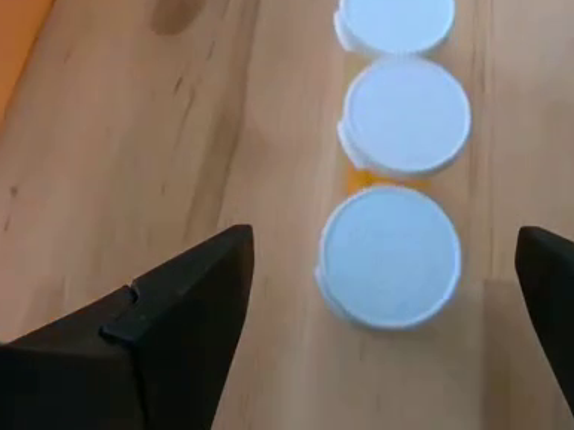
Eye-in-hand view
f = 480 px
<question>What's the white cap near (x=388, y=256)'s width?</question>
<answer>2.6 cm.</answer>
